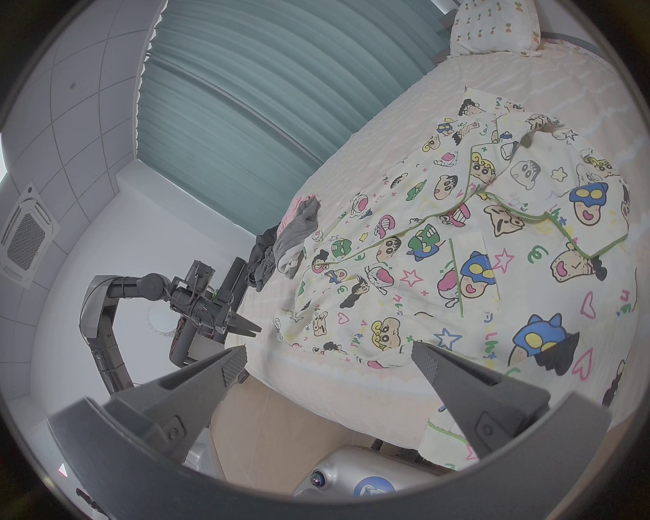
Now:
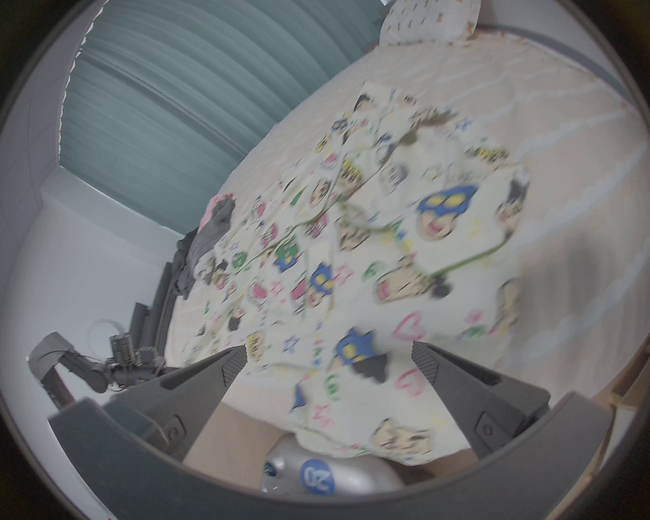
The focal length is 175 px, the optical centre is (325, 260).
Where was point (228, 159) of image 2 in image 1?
[305, 167]
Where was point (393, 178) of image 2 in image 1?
[530, 172]
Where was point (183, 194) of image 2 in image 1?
[259, 197]
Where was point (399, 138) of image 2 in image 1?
[520, 139]
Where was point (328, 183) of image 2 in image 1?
[453, 177]
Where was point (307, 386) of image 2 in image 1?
hidden
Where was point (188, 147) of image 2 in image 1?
[266, 153]
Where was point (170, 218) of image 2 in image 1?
[244, 218]
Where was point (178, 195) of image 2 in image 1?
[254, 197]
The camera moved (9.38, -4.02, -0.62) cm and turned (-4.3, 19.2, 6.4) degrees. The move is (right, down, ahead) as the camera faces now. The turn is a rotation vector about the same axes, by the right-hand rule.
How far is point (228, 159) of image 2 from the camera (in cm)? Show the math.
In image 1: (305, 167)
Lens distortion: too large to triangulate
Depth by eye: about 141.8 cm
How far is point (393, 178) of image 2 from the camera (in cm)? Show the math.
In image 1: (530, 172)
Lens distortion: too large to triangulate
Depth by eye: about 18.4 cm
